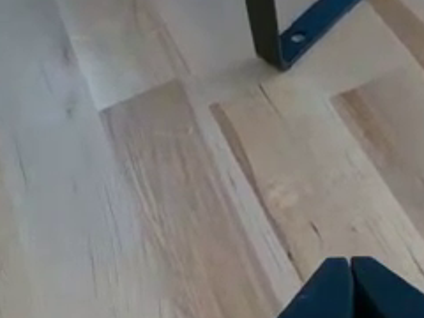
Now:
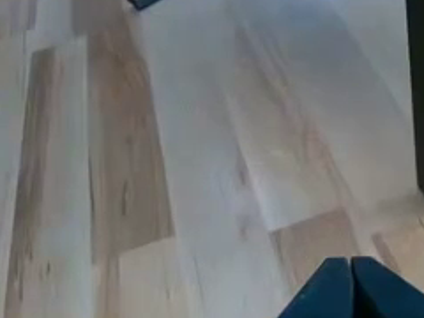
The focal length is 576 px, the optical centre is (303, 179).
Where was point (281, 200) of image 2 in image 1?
[111, 76]
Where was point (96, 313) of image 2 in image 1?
out of view
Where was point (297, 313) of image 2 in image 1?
on the gripper
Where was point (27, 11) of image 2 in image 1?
out of view
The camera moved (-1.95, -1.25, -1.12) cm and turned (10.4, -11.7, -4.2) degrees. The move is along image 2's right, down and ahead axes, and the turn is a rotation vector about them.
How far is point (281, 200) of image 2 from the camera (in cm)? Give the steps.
Match in image 1: (111, 76)
Lens distortion: small
With the camera's turn undone = (111, 76) rotated by (-10.4, 11.7, 4.2) degrees = (241, 175)
Parallax in x = 241 - 281 = -40 px
Pixels from centre = 241 - 303 = -62 px
Depth = (focal length * move right - pixels from centre * move ahead) / parallax = (576 * (-1.95) - (-62) * (-1.12)) / (-40) = (-1123.2 - 69.44) / (-40) = -1192.64 / (-40) = 29.8 cm
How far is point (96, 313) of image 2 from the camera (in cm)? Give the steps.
Match in image 1: out of view, so can't triangulate
Estimated depth: about 26.4 cm
